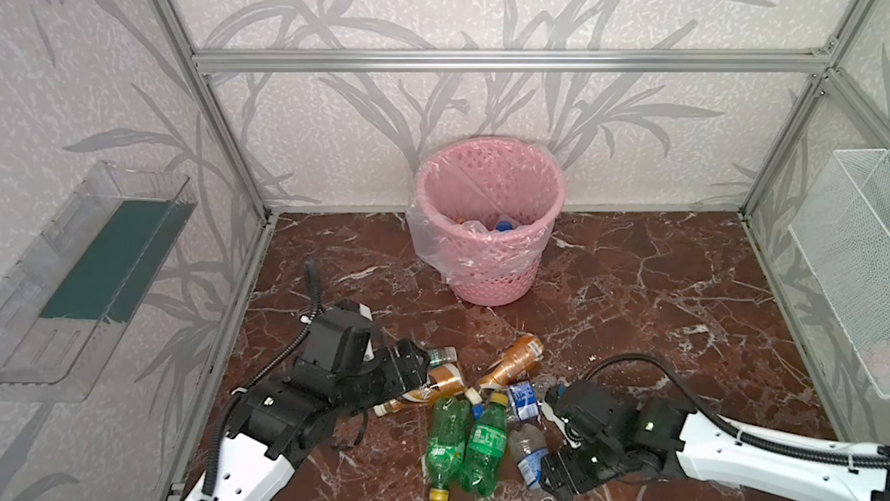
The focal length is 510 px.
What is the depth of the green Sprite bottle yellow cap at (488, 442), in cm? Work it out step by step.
Physical size ~ 16.6 cm
Edges: (478, 494), (497, 390)
Apparent size = sqrt((497 - 478)**2 + (494 - 390)**2) = 106 px
Distance = focal length * physical size / apparent size = 510 * 16.6 / 106 = 79.9 cm
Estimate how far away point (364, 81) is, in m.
1.030
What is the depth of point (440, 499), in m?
0.811
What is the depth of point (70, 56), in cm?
71.3
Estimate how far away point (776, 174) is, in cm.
116.3
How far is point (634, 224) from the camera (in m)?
1.226
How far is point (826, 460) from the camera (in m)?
0.463
